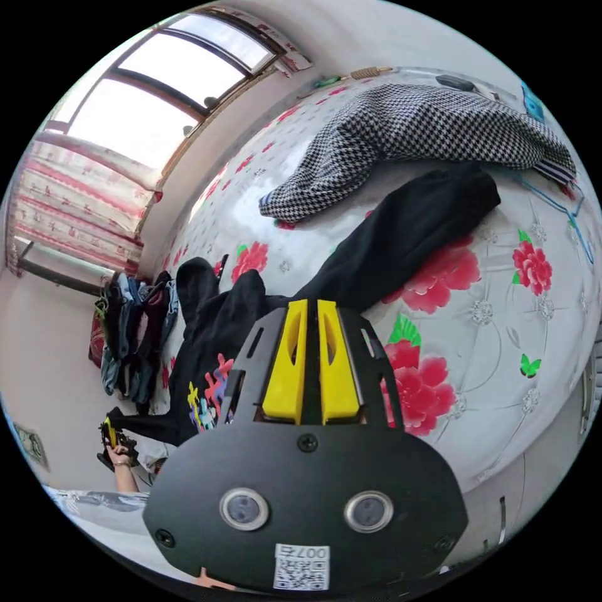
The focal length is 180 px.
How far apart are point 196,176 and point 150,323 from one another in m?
1.137

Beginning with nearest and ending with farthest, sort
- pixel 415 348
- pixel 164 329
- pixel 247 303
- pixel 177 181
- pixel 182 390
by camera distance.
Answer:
1. pixel 415 348
2. pixel 247 303
3. pixel 182 390
4. pixel 164 329
5. pixel 177 181

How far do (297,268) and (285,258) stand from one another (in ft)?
0.138

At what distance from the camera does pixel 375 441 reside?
4.3 centimetres

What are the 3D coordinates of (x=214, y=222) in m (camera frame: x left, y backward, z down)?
(0.367, -0.632, -0.345)

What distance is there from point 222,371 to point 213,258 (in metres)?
0.375

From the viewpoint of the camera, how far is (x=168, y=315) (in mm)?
605

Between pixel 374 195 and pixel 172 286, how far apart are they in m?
0.859

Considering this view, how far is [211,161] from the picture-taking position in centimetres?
94.7

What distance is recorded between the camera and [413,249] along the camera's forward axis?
173 millimetres

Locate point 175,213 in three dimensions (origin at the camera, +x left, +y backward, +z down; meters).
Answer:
(1.046, -1.106, -0.759)

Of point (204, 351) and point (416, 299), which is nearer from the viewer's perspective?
point (416, 299)

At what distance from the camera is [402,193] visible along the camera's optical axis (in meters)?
0.185

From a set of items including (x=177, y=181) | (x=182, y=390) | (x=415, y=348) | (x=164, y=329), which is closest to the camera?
(x=415, y=348)

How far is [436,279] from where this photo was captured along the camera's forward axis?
17.2cm

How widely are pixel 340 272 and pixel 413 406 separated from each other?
175 millimetres

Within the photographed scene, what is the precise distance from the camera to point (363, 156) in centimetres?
20.0

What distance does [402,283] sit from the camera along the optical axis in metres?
0.192

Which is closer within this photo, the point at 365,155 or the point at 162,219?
the point at 365,155

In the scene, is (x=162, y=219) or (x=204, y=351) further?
(x=162, y=219)

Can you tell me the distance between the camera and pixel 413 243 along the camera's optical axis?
0.568 feet

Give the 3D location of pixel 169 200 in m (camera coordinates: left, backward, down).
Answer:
(1.045, -1.000, -0.825)

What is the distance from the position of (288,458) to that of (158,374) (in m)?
1.032
